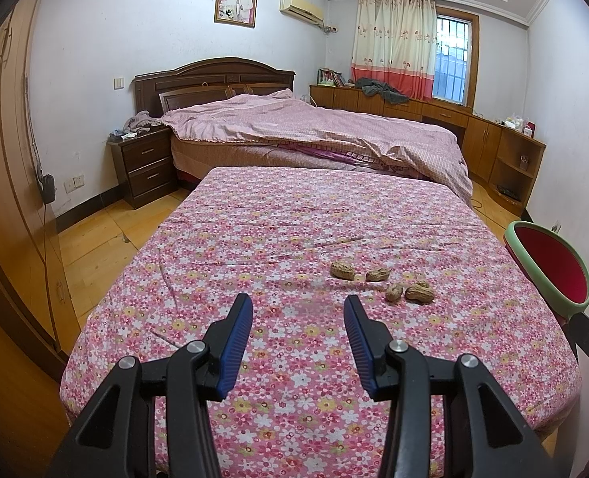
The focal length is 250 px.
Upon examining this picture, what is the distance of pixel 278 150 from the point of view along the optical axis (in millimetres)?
1108

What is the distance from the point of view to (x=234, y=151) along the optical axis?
4.019 ft

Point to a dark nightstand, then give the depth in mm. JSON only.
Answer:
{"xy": [142, 169], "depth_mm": 1439}

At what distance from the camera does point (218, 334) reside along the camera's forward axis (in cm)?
8.3

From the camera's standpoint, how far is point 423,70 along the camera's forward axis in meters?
2.382

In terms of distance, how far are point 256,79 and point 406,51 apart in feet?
6.940

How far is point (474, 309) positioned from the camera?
0.210m

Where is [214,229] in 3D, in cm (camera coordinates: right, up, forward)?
(-10.9, 1.2, 32.2)

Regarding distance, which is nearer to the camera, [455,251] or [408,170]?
[455,251]

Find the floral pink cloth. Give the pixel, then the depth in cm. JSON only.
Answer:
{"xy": [264, 252], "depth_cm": 29.1}

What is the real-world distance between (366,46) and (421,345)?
3915 mm

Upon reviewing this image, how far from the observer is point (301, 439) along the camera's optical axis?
12.3 centimetres

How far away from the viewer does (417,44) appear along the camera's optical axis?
2219mm

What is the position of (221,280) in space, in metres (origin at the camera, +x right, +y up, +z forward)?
(-0.077, -0.044, 0.247)

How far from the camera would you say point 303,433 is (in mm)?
126

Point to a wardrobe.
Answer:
(9, 172)

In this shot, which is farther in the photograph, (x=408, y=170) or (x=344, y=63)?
(x=344, y=63)

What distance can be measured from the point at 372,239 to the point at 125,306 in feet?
1.011

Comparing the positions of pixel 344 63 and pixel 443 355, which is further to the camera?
pixel 344 63

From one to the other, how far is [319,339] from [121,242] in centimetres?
143.6

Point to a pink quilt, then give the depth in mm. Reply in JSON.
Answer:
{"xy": [312, 132], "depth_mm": 1104}
